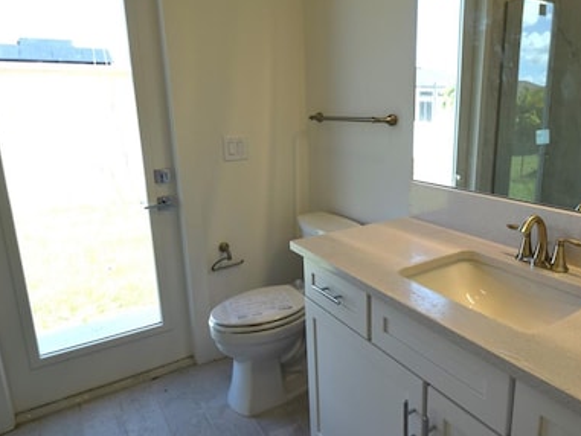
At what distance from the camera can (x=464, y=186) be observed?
140cm

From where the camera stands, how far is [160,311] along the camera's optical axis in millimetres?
2257

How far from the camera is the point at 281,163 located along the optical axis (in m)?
2.30

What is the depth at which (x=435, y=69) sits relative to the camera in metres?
1.45

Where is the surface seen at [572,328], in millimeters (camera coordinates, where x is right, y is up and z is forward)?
(592, -233, 781)

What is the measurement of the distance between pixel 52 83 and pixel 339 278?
1.49m

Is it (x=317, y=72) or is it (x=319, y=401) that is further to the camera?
(x=317, y=72)

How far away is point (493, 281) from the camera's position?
1164 millimetres

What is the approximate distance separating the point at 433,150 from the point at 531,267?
627mm

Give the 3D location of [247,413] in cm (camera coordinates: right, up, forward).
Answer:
(-17, -86, 194)

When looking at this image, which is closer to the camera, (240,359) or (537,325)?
(537,325)

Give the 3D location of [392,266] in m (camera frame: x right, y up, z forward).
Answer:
(0.31, -0.14, 1.18)

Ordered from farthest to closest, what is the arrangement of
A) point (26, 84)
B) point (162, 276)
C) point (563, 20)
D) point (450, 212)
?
1. point (162, 276)
2. point (26, 84)
3. point (450, 212)
4. point (563, 20)

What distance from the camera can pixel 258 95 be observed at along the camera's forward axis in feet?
7.02

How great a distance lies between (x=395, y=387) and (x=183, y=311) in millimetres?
1459

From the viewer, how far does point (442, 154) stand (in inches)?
58.7

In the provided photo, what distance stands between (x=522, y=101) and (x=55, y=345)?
2.24 m

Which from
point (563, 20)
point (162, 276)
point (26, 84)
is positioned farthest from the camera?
point (162, 276)

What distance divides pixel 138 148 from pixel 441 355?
165 cm

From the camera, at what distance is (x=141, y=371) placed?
229 cm

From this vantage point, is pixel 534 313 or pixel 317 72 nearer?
pixel 534 313

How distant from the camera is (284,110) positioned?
2233mm

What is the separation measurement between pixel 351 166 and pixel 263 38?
2.65 feet
